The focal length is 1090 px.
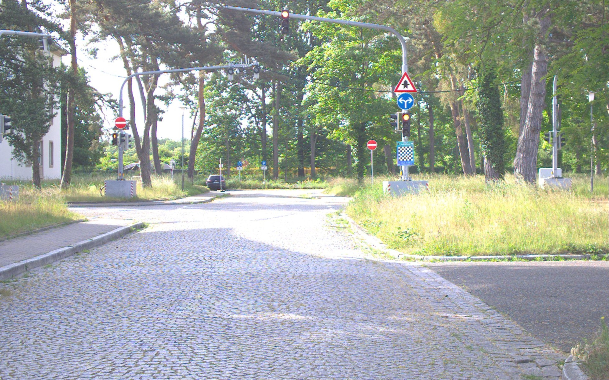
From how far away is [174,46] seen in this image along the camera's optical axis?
6158cm

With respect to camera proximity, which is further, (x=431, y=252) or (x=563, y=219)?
(x=563, y=219)

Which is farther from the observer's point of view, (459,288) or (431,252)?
(431,252)

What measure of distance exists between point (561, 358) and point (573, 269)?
7751mm

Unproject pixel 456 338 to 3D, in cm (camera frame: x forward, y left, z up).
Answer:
(1022, -145, -143)

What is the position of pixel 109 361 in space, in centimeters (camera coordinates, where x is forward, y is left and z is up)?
(863, 153, -138)

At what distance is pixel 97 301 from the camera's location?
12.6 metres

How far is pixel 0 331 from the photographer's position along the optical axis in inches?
417

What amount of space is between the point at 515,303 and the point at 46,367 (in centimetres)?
608

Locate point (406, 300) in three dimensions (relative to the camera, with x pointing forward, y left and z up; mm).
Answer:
(12917, -1232, -1357)

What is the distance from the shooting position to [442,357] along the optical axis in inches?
357

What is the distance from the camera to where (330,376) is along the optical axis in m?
8.12

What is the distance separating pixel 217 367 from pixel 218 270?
26.1 ft

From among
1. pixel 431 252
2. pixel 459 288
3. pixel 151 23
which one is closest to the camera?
pixel 459 288

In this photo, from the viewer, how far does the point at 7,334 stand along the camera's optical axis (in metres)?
10.3

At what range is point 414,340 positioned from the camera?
32.5 ft

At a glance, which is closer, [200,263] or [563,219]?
[200,263]

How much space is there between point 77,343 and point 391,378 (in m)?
3.01

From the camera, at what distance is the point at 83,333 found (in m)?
10.2

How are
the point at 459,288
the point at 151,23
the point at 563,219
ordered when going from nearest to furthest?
the point at 459,288 → the point at 563,219 → the point at 151,23

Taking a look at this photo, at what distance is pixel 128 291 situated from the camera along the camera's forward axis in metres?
13.7

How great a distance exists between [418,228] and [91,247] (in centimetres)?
658

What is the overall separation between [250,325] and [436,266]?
25.1 ft
